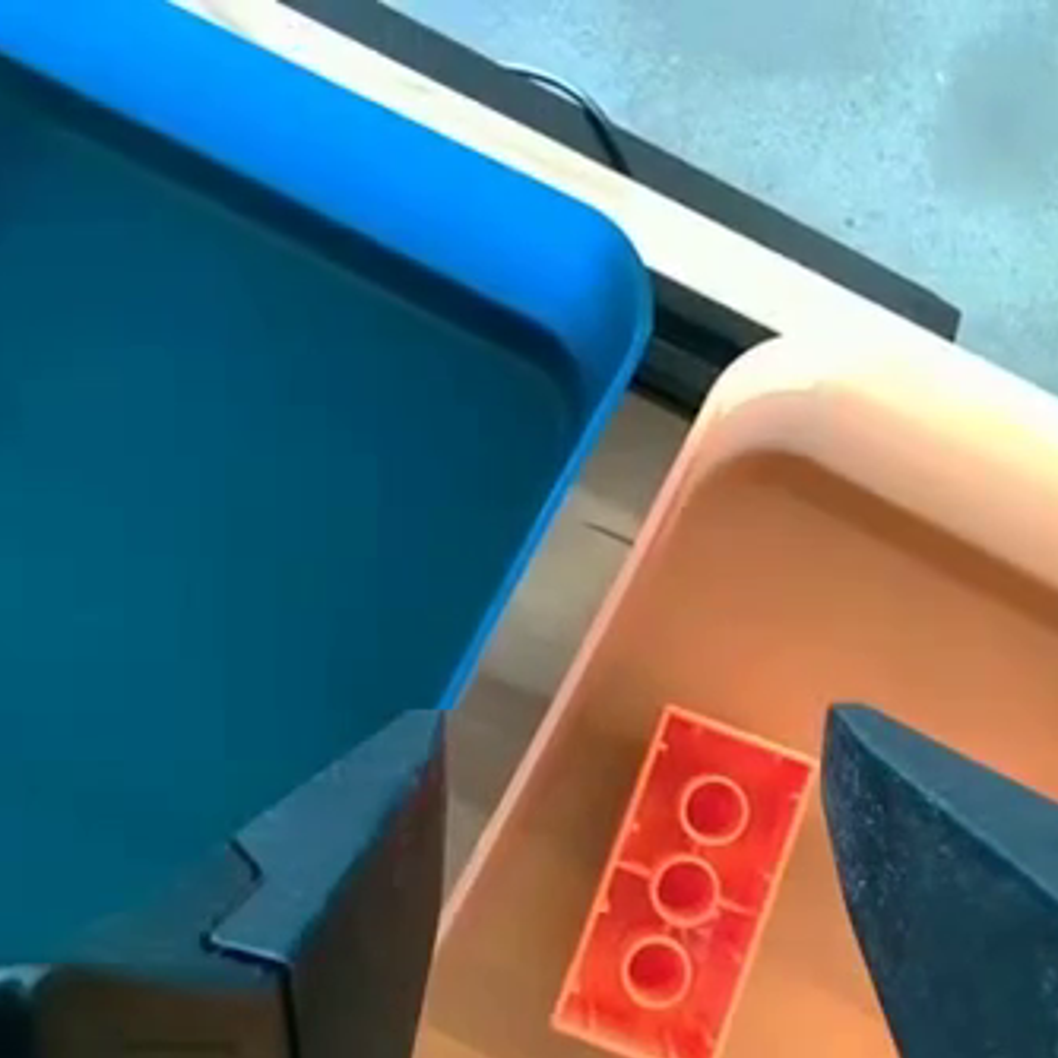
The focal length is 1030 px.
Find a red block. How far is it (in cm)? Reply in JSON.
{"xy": [723, 790], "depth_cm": 20.3}
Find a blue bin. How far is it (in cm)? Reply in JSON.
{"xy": [74, 365], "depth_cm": 23.3}
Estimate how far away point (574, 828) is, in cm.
21.9
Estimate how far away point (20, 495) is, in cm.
22.9
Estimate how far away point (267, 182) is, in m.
0.222
